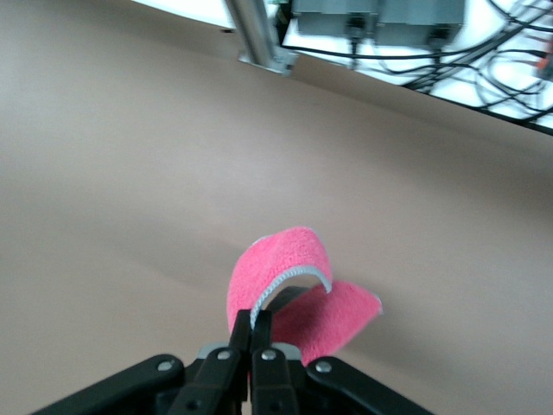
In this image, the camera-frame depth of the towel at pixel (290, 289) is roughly 0.23 m.
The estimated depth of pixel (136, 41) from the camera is 0.58 m.
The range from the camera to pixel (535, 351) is 0.46 m.
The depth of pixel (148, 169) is 0.55 m.
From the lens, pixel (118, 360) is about 0.53 m away.
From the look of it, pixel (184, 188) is 0.54 m from the camera.
